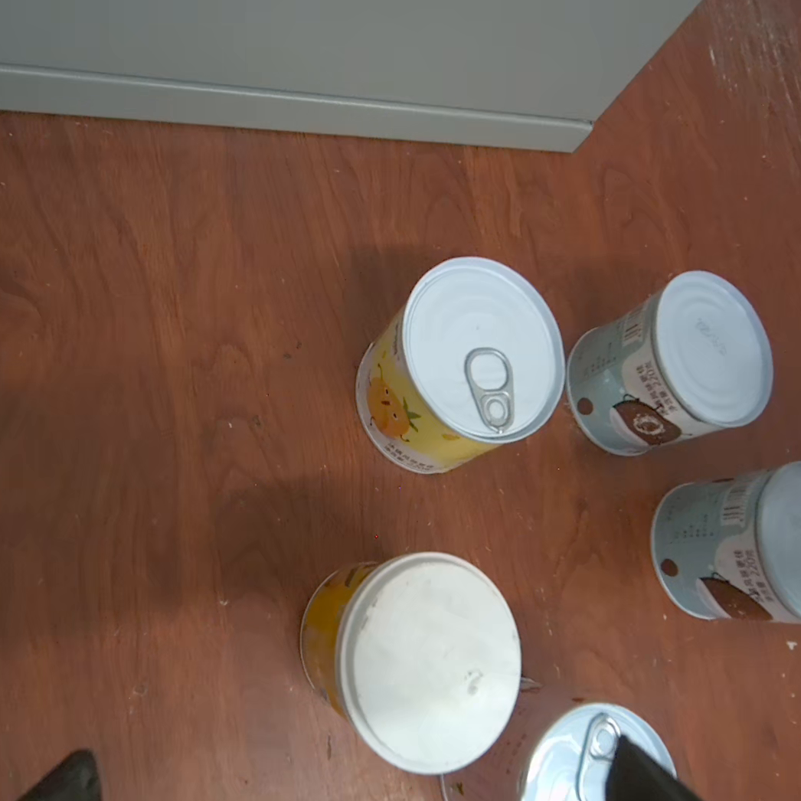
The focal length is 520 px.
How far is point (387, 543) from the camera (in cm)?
25.2
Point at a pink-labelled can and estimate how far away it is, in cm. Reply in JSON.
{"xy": [524, 800], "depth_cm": 18.6}
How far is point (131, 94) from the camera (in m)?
0.235
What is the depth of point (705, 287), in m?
0.258
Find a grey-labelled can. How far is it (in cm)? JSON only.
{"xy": [760, 542], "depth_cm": 24.1}
